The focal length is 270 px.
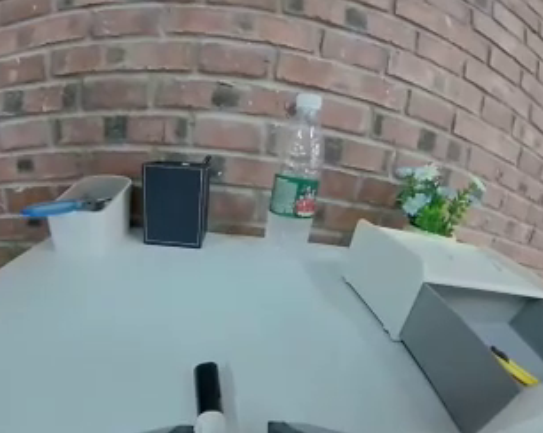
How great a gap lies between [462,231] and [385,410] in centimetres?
57.7

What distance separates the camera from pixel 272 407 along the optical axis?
14.2 centimetres

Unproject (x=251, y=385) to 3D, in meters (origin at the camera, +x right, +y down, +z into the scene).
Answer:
(-0.011, 0.114, 0.157)

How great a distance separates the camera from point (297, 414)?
0.14m

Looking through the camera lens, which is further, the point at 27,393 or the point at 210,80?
the point at 210,80

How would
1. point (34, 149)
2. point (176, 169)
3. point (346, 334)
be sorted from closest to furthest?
point (346, 334)
point (176, 169)
point (34, 149)

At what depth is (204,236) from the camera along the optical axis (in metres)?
0.43

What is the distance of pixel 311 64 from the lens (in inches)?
17.41

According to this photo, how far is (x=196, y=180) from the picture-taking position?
0.36 m

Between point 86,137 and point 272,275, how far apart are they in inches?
15.04

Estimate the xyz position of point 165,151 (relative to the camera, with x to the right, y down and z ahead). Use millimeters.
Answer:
(-170, -113, 431)

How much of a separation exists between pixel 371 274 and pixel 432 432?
0.18 metres

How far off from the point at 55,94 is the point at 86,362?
451mm

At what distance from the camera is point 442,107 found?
0.50 metres

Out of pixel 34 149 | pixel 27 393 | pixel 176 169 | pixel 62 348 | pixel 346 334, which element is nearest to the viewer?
pixel 27 393

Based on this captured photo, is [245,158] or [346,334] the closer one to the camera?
[346,334]

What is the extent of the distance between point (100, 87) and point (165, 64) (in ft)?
0.37

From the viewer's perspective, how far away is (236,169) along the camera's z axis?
46.1 cm

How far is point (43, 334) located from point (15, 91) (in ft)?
1.50

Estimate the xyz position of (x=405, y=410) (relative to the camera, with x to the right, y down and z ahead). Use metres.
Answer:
(0.103, 0.132, 0.153)

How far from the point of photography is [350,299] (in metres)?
0.31

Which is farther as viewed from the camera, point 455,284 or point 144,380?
point 455,284

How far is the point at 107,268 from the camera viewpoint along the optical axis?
0.28m
